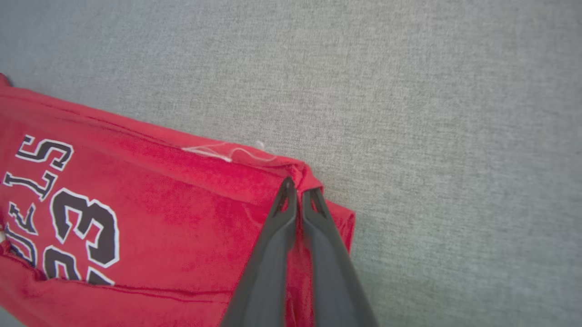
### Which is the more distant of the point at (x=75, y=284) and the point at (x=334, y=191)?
the point at (x=75, y=284)

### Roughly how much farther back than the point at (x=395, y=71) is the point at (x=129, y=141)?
0.037 m

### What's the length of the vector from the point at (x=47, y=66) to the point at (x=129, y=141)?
0.162 m

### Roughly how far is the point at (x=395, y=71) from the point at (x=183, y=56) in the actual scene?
0.149 m

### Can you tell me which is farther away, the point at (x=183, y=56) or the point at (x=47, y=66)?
the point at (x=47, y=66)

